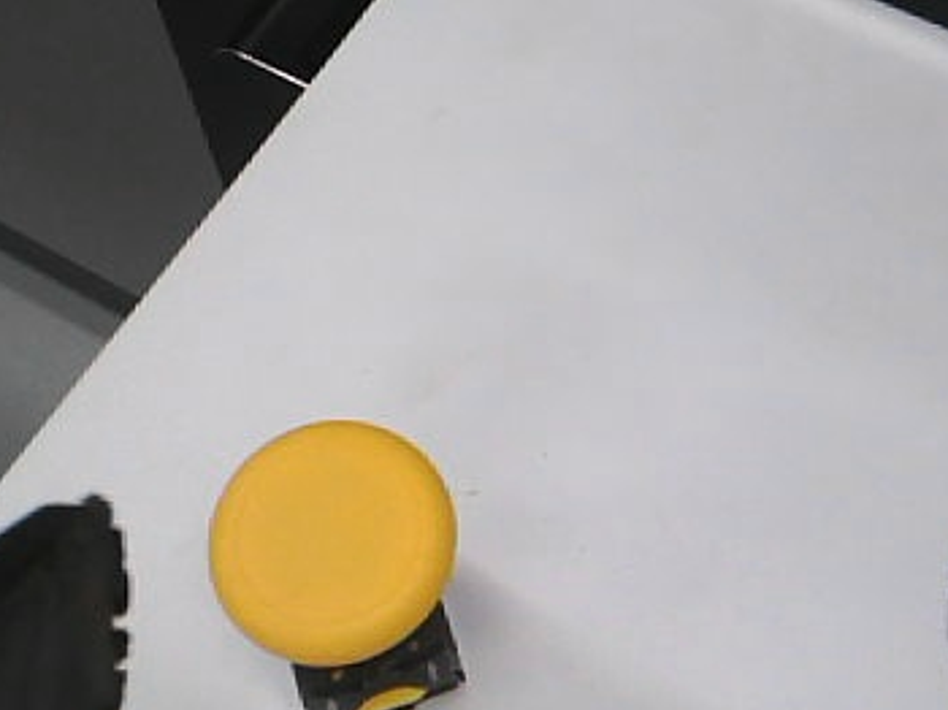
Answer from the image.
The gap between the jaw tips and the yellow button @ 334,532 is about 9 cm.
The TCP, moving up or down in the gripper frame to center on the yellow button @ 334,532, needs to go 4 cm down.
